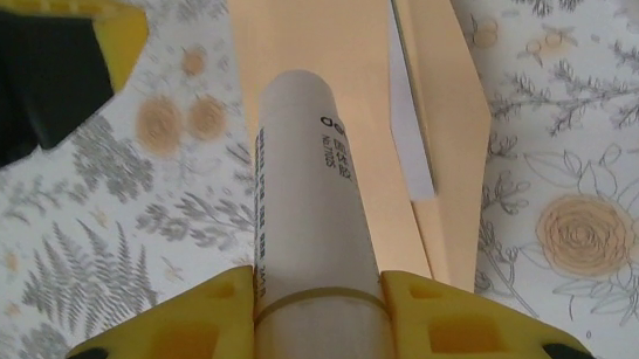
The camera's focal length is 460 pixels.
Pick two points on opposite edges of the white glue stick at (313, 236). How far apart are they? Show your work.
Real size ≈ 2.2 cm
Edge pixels: (256, 236), (369, 236)
Apparent size = 369 - 256 = 113 px
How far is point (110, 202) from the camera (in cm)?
33.9
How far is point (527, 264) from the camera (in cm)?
22.3
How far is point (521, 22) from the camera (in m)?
0.217
